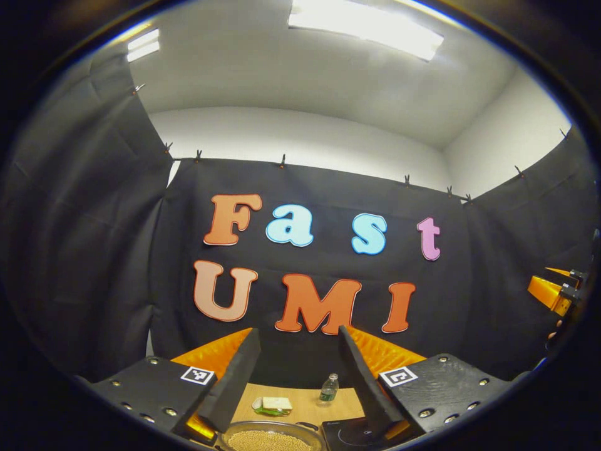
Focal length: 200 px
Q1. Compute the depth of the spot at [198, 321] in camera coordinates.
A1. 25.2 in.

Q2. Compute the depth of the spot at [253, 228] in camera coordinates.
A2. 30.7 in.

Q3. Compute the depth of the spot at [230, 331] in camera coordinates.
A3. 24.9 in.

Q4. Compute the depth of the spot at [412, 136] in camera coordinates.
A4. 72.1 in.

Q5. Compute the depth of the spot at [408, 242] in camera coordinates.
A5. 30.7 in.

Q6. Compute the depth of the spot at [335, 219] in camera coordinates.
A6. 33.0 in.

